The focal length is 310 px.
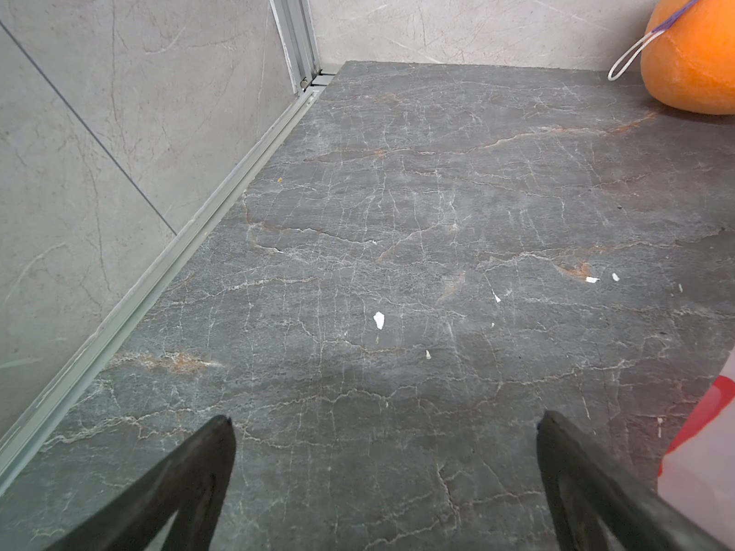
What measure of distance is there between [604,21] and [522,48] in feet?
0.263

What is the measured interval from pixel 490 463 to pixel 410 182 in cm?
18.9

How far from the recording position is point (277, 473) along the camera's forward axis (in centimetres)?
14.7

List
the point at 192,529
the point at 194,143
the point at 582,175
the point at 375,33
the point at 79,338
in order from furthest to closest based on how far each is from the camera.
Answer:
the point at 375,33, the point at 194,143, the point at 79,338, the point at 582,175, the point at 192,529

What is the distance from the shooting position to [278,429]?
157 mm

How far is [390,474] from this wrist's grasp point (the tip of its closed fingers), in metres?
0.056

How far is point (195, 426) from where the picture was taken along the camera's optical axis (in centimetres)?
16.4

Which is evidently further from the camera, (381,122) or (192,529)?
(381,122)

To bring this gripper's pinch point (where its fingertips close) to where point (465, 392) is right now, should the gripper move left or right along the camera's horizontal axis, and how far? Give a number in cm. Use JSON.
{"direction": "right", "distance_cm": 4.4}

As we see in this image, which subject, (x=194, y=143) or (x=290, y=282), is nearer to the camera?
(x=290, y=282)

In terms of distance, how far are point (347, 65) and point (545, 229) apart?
33.5cm

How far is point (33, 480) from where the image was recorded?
0.530 feet

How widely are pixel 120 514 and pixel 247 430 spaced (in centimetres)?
9.8

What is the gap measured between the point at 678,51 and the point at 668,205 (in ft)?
0.394

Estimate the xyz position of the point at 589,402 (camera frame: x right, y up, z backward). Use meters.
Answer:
(0.106, -0.056, -0.143)

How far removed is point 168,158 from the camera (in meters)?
0.298

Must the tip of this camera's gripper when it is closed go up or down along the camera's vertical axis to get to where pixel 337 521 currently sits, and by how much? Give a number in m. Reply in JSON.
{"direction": "down", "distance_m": 0.049}

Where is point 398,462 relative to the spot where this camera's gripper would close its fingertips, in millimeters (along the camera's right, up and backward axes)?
(9, -32, -45)

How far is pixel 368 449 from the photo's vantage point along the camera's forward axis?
0.480ft

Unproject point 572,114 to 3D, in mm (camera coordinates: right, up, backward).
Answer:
(194, 143, -275)

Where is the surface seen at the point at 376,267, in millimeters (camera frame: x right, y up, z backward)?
(7, 5, -206)

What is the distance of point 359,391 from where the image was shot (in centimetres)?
16.2

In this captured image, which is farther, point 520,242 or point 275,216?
point 275,216

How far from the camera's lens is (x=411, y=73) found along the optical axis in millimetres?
363

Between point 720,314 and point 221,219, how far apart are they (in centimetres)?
32.8

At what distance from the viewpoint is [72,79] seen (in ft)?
0.732

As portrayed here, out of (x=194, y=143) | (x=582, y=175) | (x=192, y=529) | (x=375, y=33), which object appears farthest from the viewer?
(x=375, y=33)
